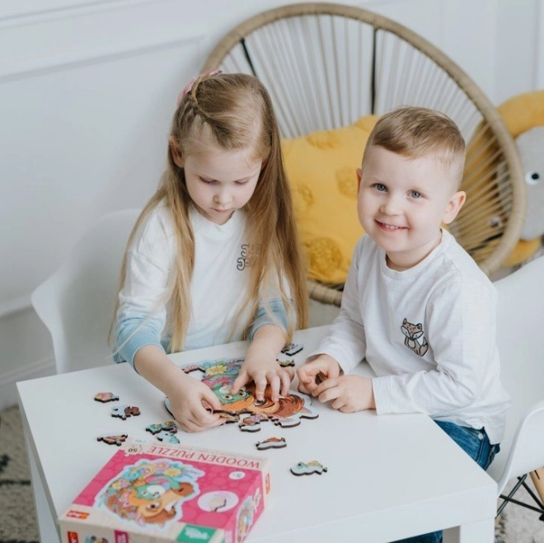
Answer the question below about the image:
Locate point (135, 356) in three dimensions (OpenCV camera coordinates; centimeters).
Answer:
(-22, 14, 146)

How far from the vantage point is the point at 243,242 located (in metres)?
1.66

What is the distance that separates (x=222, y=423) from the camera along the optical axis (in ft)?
4.20

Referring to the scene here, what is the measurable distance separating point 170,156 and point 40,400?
479mm

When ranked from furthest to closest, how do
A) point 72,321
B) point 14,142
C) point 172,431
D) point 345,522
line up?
point 14,142
point 72,321
point 172,431
point 345,522

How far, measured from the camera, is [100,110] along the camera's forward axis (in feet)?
7.77

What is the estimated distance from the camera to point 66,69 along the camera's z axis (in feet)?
7.50

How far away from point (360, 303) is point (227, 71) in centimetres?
119

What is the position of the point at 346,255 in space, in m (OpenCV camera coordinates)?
(0.19, -0.04, 2.30)

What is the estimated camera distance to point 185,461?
1.13m

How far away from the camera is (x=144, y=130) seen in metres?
2.45

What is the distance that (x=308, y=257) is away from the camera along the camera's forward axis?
2.31 meters

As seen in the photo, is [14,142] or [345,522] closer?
[345,522]

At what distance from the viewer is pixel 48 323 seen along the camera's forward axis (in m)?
1.73

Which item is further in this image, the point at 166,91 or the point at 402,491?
the point at 166,91

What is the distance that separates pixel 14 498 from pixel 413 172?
128cm

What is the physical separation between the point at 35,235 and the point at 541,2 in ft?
5.65

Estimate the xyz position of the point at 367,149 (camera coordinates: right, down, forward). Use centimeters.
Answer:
(14, -18, 133)

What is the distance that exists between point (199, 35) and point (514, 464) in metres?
1.59

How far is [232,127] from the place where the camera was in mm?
1460

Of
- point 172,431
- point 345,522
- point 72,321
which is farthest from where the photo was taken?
point 72,321

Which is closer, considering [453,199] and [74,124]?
[453,199]

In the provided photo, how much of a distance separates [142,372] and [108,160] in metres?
1.12
